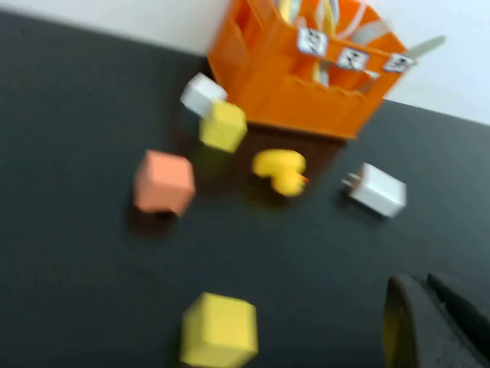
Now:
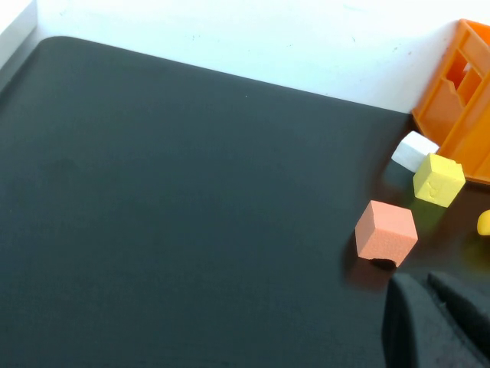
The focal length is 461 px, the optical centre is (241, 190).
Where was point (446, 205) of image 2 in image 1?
[231, 150]
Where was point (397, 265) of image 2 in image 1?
[178, 213]
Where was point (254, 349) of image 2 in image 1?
[13, 322]
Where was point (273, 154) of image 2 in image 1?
[49, 99]
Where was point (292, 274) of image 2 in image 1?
[63, 234]
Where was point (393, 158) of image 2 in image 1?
[183, 102]
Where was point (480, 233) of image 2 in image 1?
[256, 174]
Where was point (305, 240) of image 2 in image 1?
[82, 196]
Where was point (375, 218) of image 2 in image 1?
[153, 171]
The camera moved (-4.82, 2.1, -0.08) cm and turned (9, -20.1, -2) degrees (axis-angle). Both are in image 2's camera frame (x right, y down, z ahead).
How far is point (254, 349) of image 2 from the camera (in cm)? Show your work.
In image 1: (13, 322)
Lens distortion: small
With the camera's turn undone = (13, 322) rotated by (-9, 20.1, 2) degrees = (179, 382)
Shift in x = 179 - 254 = -75 px
Pixels from centre = 179 - 241 = -62 px
Depth = (focal length * move right - pixels from centre * move ahead) / shift = (461 * (-4.82) - (-62) * (-0.08)) / (-75) = (-2222.02 - 4.96) / (-75) = -2226.98 / (-75) = 29.7 cm
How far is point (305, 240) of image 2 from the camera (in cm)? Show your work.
In image 1: (82, 196)
Lens distortion: small
With the camera's turn undone = (82, 196) rotated by (-9, 20.1, 2) degrees = (248, 265)
Shift in x = 248 - 305 = -57 px
Pixels from centre = 248 - 241 = 7 px
Depth = (focal length * move right - pixels from centre * move ahead) / shift = (461 * (-4.82) - 7 * (-0.08)) / (-57) = (-2222.02 - (-0.56)) / (-57) = -2221.46 / (-57) = 39.0 cm
